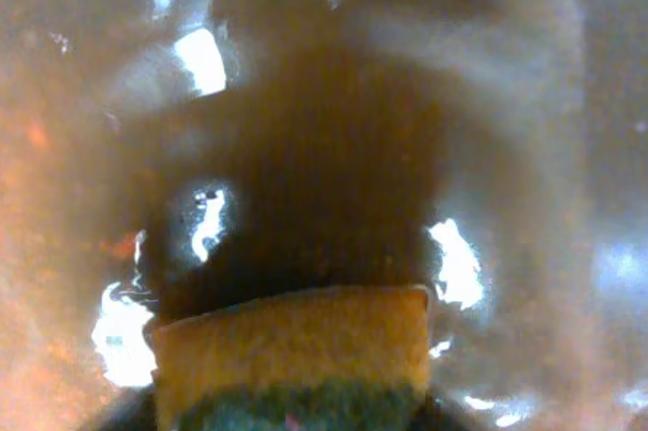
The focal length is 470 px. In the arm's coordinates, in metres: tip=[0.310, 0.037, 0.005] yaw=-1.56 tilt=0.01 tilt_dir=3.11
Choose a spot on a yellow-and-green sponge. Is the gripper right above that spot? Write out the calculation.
Yellow-and-green sponge: pixel (286, 350)
Going straight down, the gripper lands at: (280, 397)
Error right in the picture ≈ 0.001 m
Error up in the picture ≈ 0.018 m
Picture right, in the arm's axes = (cos(yaw), sin(yaw)) = (cos(-1.56), sin(-1.56)) = (0.011, -1.000)
Picture up, in the arm's axes = (-sin(yaw), cos(yaw)) = (1.000, 0.011)
Move = error right * picture right + error up * picture up = 0.001 * (0.011, -1.000) + 0.018 * (1.000, 0.011) = (0.018, -0.001) m
Goal = tip + move = (0.310, 0.037) + (0.018, -0.001) = (0.328, 0.036) m
Length of the move = sqrt(0.018^2 + (-0.001)^2) = 0.018 m
Lined up (within 0.02 m)? 0.018 < 0.02, so yes
